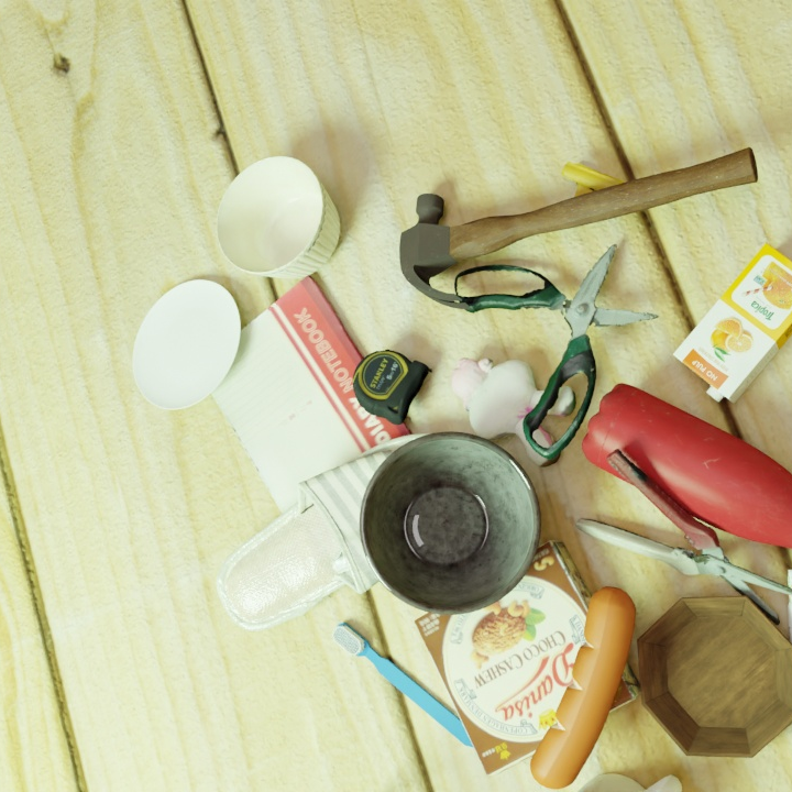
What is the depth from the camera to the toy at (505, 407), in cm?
88.4
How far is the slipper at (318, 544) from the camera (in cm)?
90.8
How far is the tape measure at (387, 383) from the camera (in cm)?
91.7
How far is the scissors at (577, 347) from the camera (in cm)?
87.1
